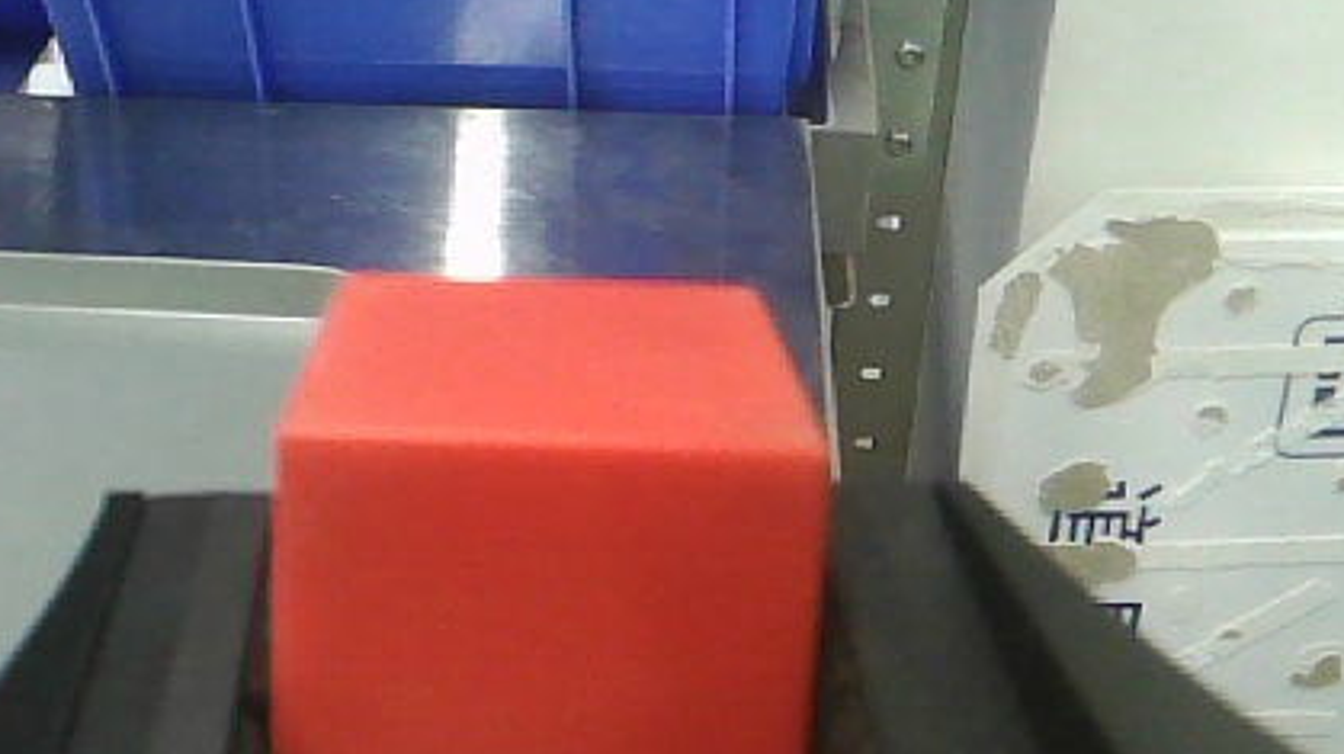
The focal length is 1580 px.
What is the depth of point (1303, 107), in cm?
88.0
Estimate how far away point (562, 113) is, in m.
0.656
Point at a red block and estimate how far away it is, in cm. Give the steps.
Position in the image: (553, 514)
Edge pixels: (275, 588), (816, 612)
Size in the image = sqrt((816 - 275)^2 + (612 - 588)^2) = 542 px
True size ≈ 3.3 cm
Depth = focal length * true size / size in the image = 1580 * 3.3 / 542 = 9.6 cm
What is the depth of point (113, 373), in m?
0.510
